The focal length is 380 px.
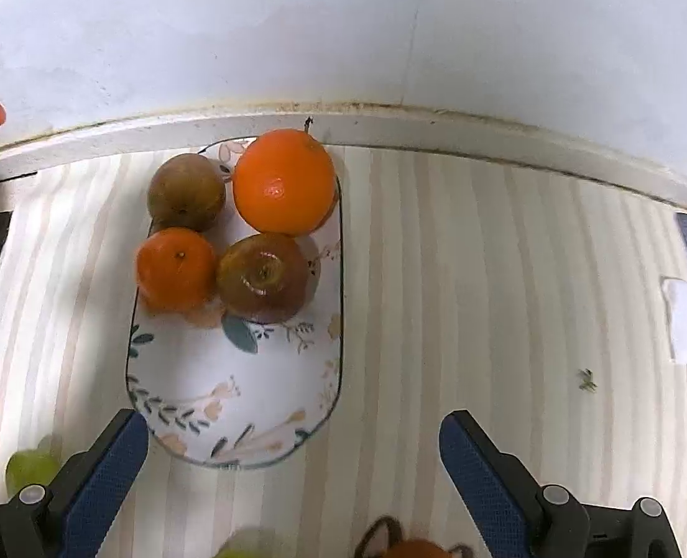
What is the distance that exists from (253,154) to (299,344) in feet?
0.478

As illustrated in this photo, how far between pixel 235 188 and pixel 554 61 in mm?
298

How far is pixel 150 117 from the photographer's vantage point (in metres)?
0.331

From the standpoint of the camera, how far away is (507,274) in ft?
1.063

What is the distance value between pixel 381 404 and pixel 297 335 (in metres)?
0.082

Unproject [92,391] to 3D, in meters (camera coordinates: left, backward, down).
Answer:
(0.211, -0.266, 0.094)

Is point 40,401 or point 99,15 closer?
point 99,15

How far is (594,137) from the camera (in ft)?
1.102

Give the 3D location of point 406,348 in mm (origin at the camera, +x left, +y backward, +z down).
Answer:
(-50, -295, 53)

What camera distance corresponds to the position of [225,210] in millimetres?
323

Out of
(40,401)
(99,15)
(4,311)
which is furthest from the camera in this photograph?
(4,311)

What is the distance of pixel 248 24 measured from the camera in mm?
250

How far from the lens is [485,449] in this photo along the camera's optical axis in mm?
87

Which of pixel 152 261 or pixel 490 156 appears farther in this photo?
pixel 490 156

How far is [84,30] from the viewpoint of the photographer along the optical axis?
22.0cm

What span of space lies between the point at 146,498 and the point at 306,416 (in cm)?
14.9

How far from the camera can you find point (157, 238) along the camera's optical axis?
0.840ft

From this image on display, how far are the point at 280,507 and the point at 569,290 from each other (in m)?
0.314

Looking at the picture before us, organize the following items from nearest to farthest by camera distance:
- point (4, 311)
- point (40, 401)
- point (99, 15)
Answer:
1. point (99, 15)
2. point (40, 401)
3. point (4, 311)

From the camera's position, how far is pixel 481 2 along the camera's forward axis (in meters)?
0.223

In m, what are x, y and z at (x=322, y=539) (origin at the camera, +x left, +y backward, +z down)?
(0.009, -0.236, 0.190)

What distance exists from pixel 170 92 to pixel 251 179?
0.150 meters

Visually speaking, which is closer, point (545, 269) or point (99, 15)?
point (99, 15)
